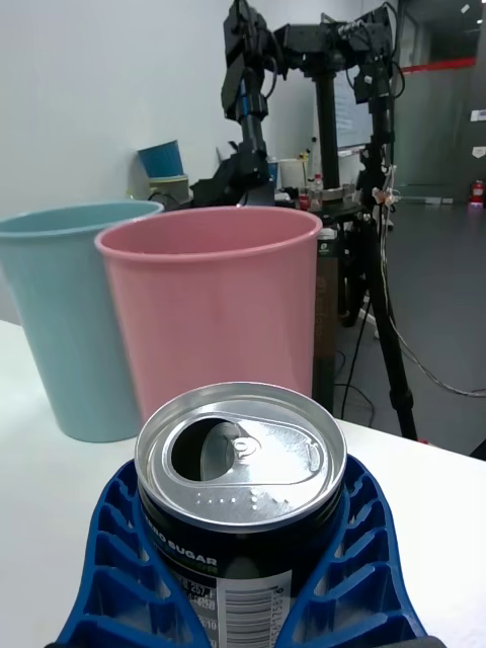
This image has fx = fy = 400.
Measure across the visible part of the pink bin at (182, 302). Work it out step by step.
True size ≈ 13.7 cm
Edges: (120, 321), (314, 292)
Apparent size = √((314 − 120)² + (321 − 292)²) = 196 px
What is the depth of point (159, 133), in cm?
198.1
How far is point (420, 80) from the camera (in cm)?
571.2
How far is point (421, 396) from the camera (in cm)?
183.6
